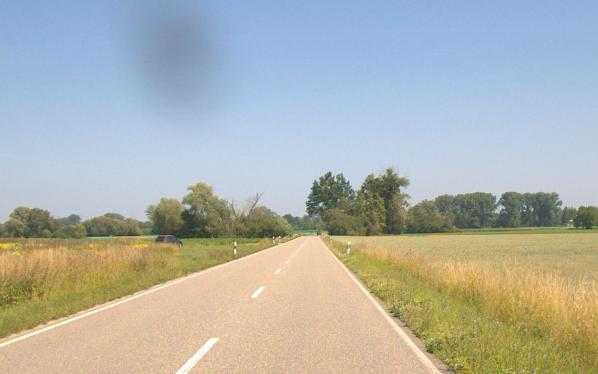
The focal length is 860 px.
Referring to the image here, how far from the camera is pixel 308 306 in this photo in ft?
58.1

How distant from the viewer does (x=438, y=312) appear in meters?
15.0

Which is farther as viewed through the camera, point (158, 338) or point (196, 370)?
point (158, 338)

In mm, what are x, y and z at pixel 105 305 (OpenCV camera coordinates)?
(-4187, 2438, 18625)

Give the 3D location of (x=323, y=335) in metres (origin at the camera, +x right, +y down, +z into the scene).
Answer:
(0.37, 2.12, 12.76)

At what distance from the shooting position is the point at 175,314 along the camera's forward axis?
16.3 metres

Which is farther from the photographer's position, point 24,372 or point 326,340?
point 326,340

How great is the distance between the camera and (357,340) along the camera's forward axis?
1223cm

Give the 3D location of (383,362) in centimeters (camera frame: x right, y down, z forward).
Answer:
(101, 201, 1019)

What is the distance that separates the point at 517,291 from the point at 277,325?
4840 millimetres

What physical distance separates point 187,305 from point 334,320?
14.3 ft

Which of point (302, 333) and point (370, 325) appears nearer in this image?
point (302, 333)

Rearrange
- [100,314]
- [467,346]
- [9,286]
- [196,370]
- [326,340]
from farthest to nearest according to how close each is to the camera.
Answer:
1. [9,286]
2. [100,314]
3. [326,340]
4. [467,346]
5. [196,370]

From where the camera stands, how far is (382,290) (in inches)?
838

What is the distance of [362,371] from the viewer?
9493mm

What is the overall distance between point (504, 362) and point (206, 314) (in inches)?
341

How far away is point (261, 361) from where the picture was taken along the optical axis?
33.5 ft

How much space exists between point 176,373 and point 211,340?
9.12 ft

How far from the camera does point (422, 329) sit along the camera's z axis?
13.0 m

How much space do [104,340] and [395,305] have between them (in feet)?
21.0

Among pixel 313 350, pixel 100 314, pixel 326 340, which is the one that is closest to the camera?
pixel 313 350

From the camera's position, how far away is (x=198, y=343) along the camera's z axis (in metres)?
11.8

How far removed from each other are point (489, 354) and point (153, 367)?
3823mm
